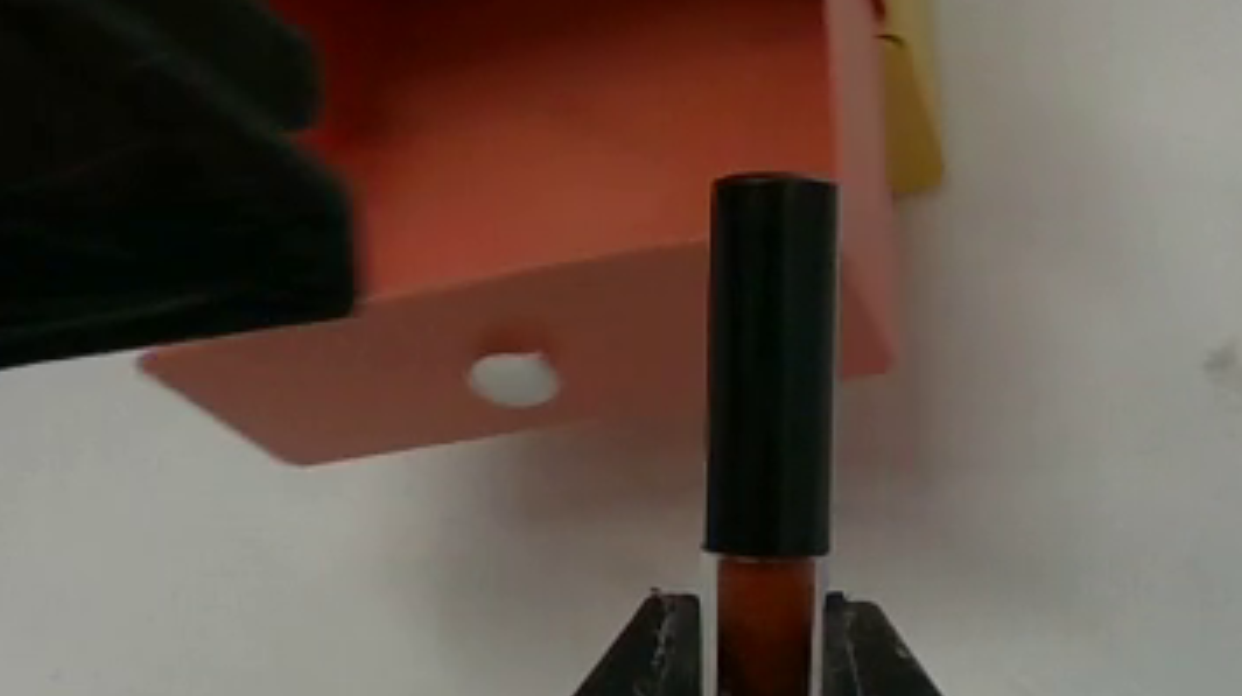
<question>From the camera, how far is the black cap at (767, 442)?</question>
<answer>13.9 centimetres</answer>
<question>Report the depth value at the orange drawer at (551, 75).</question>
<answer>43.0 centimetres</answer>
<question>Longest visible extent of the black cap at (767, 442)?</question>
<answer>3.8 centimetres</answer>
